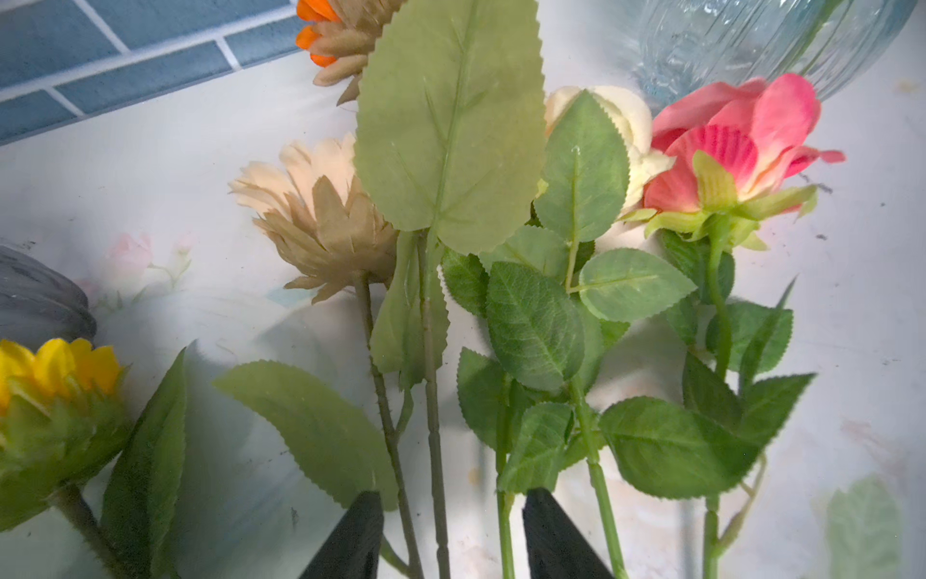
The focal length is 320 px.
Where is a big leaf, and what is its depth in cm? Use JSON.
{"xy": [451, 139], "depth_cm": 11.4}
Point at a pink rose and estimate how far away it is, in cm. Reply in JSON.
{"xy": [750, 125], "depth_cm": 13.4}
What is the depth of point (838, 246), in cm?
17.3
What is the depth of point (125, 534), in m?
0.141
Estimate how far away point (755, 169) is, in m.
0.138
